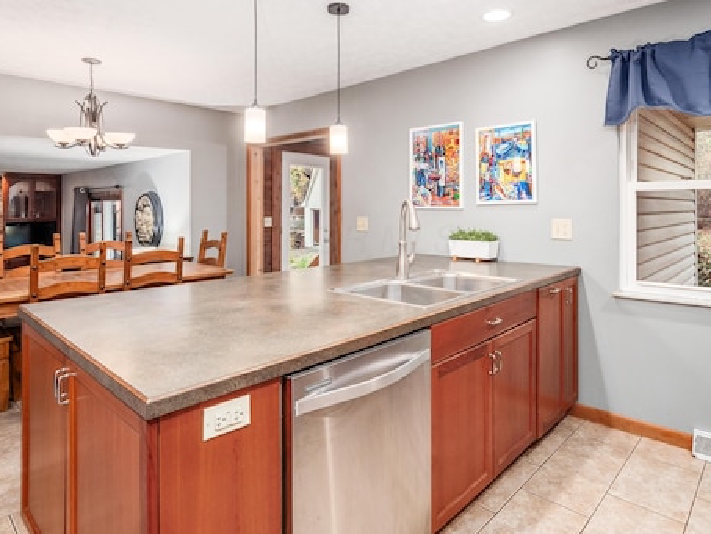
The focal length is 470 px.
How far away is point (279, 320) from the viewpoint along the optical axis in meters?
1.57

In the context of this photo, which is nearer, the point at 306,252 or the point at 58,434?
the point at 58,434

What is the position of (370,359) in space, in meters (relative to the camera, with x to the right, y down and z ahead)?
(0.04, 0.27, 1.41)

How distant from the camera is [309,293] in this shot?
2055 millimetres

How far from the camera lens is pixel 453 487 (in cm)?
185

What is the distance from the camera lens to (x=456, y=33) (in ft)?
9.09

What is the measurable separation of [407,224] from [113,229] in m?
5.22

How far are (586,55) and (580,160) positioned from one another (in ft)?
1.95

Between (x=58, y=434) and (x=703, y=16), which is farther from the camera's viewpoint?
(x=703, y=16)

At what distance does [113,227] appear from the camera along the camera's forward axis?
20.4 ft

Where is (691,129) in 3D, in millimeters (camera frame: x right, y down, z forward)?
(1822, -751, 2529)

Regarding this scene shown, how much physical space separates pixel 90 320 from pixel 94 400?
0.46 metres

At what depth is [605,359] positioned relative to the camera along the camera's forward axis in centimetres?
273

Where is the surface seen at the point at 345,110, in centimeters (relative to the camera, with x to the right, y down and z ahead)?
(-9, -132, 392)

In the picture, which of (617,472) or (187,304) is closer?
(187,304)

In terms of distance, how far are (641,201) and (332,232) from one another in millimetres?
2392

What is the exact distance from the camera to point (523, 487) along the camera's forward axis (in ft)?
7.18

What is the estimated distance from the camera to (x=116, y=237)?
623cm

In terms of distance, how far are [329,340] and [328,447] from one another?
27 centimetres

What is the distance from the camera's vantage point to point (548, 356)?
250 cm

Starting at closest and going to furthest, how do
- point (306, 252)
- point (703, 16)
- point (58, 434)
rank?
point (58, 434) < point (703, 16) < point (306, 252)

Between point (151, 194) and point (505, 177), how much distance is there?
12.9ft

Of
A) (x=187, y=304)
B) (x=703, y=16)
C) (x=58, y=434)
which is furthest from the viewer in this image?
(x=703, y=16)
